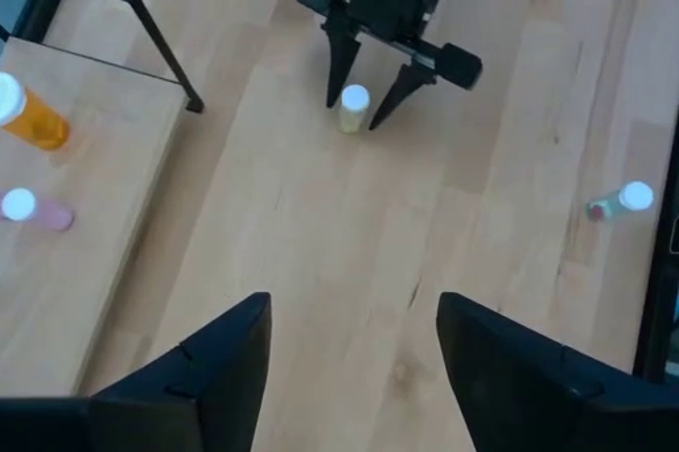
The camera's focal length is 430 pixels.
Is 0.2 m of forward travel too little to carry the fingertips to the point where they line up with the orange bottle at <9, 107>?
Yes.
Which vertical image direction should the gripper follow to line up with the orange bottle at <9, 107>?
up
which way would the pink bottle at <24, 209> have to go, left or right, to be in the middle of the frame horizontally?
right
